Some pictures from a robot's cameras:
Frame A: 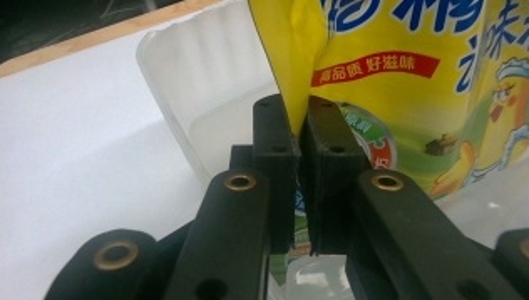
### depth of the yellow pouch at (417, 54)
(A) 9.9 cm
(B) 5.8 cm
A

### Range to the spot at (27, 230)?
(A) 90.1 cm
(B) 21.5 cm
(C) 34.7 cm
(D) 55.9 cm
B

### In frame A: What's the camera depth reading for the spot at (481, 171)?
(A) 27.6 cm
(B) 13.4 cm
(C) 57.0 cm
B

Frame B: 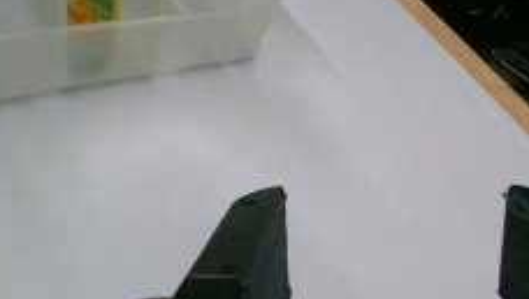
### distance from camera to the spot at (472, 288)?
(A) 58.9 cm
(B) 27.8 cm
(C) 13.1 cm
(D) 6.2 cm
B

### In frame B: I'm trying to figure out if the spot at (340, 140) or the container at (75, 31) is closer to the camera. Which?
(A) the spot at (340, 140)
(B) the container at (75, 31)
B

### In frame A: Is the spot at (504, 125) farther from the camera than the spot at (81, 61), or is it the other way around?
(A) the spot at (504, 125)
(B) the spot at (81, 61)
B

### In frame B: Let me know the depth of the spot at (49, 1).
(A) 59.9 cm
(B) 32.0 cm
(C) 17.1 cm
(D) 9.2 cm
B

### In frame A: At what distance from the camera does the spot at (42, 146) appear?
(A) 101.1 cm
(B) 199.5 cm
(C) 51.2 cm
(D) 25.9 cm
D

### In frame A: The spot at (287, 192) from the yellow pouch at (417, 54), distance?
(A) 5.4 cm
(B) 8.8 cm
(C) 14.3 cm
A

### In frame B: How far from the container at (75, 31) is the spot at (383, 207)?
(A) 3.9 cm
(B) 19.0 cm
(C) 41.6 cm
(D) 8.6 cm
B

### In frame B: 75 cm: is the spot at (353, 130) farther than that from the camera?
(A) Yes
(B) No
B

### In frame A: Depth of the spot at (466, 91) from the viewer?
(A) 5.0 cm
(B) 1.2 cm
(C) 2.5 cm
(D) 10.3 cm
D

